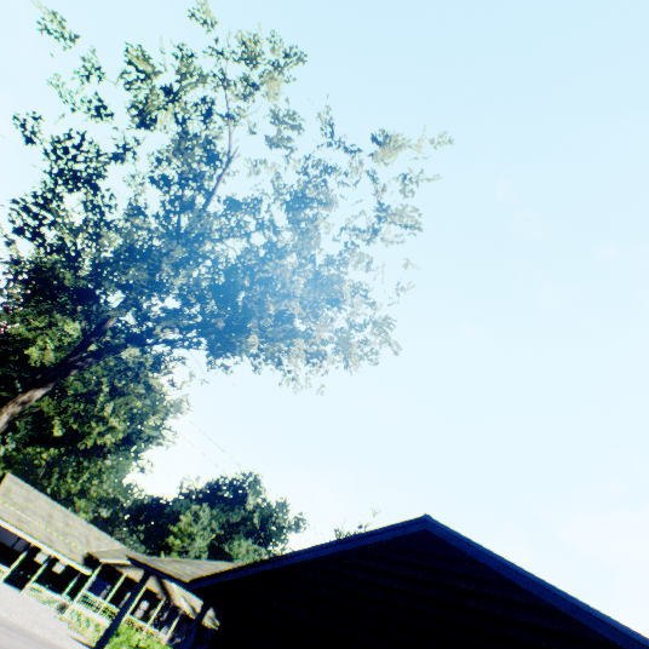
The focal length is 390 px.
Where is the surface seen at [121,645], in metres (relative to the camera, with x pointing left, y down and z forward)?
(14.41, 22.85, 28.71)

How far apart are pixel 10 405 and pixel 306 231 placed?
33.3ft

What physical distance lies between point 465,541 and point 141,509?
88747mm

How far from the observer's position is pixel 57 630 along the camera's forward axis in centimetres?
2758

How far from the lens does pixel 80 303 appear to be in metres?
10.9

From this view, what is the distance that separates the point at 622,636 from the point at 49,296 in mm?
13842

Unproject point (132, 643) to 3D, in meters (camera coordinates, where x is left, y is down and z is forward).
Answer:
(13.94, 23.18, 29.30)

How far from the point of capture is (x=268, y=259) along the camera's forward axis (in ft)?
44.7

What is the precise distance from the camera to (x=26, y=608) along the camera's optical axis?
28678 millimetres

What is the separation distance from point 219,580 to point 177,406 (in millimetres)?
72131

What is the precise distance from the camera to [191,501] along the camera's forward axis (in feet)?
255

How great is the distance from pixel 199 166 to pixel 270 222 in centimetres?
339

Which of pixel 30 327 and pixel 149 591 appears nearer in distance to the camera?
pixel 30 327

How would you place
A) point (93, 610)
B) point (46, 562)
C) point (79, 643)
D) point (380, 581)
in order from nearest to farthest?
1. point (380, 581)
2. point (79, 643)
3. point (46, 562)
4. point (93, 610)

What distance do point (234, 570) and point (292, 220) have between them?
34.4 feet

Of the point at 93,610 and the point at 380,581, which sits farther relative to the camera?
the point at 93,610

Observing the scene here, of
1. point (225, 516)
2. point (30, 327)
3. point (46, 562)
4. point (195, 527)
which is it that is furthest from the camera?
point (225, 516)

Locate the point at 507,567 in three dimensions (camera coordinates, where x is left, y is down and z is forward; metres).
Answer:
(-2.67, 3.50, 5.58)

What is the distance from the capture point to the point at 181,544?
2511 inches

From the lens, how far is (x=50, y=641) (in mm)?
23384

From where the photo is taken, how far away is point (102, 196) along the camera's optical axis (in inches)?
440

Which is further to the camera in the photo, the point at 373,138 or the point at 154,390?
the point at 154,390

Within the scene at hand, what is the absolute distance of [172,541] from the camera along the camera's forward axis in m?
63.2
